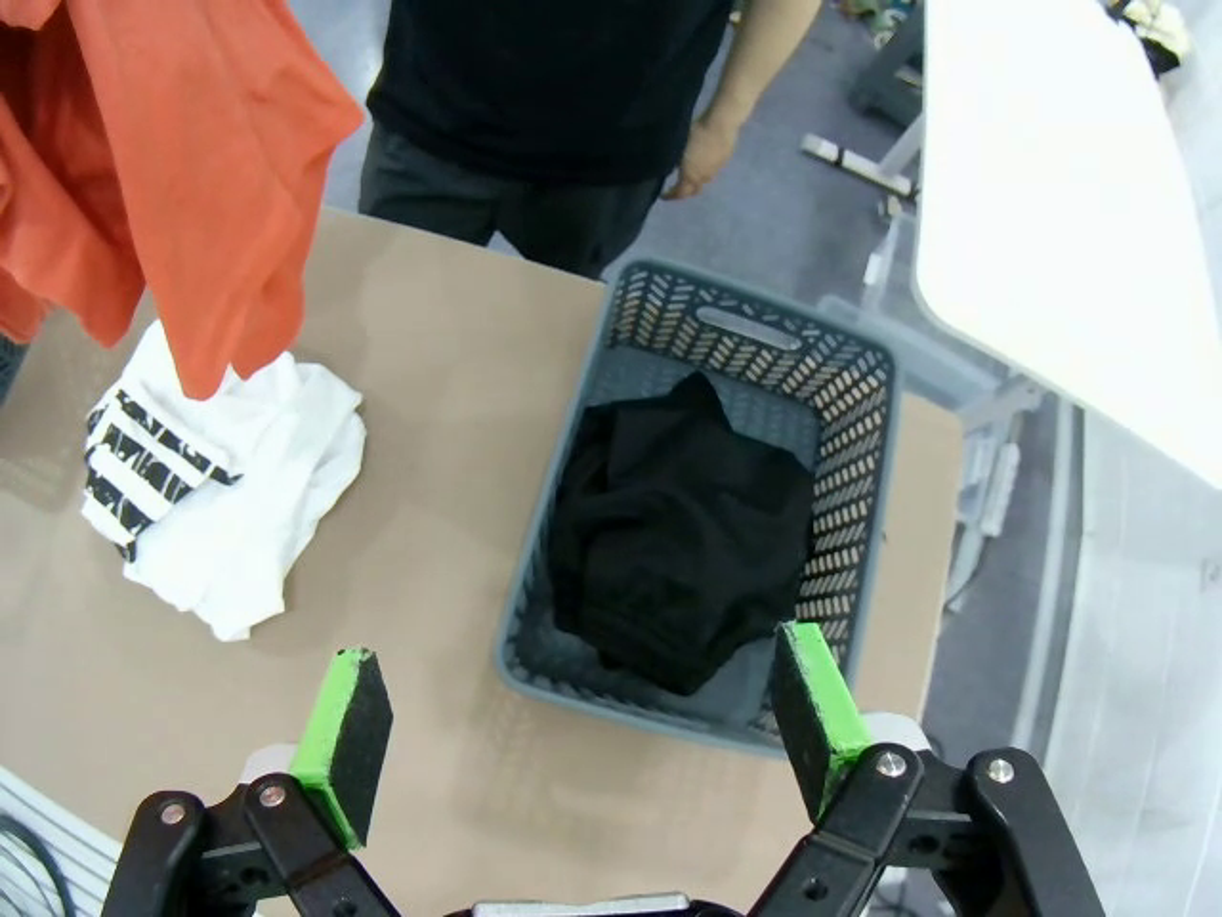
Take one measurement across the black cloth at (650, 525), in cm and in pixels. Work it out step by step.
True span: about 16.0 cm
Edge pixels: (557, 503), (804, 561)
Span in the image = sqrt((804 - 557)^2 + (561 - 503)^2) = 254 px
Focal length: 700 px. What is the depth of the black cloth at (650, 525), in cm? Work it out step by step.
Depth = focal length * true span / span in the image = 700 * 16.0 / 254 = 44.1 cm
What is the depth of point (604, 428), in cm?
46.8
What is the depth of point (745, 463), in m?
0.456
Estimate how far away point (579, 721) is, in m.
0.501
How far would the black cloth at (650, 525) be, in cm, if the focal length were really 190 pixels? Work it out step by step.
Depth = focal length * true span / span in the image = 190 * 16.0 / 254 = 12.0 cm
